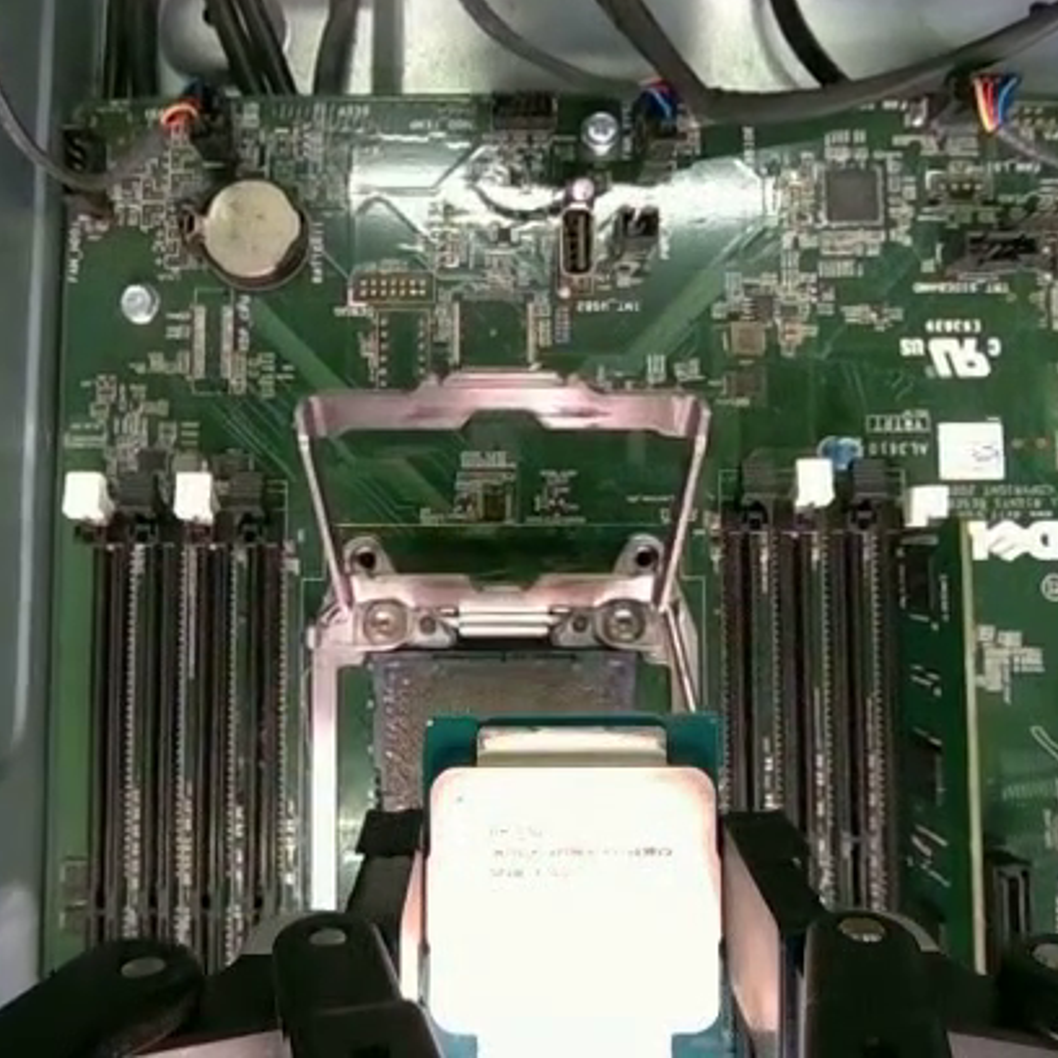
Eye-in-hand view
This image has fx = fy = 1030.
Q: Given a 44 mm finger opening, is the coin battery narrow enough? Answer yes or no.
A: yes
Q: Which side of the image would the coin battery move toward on its way to the cpu cover located at (434, 411), the left or the right?
A: right
Q: vertically in the picture, does the coin battery go down or up to reach the cpu cover located at (434, 411)?
A: down
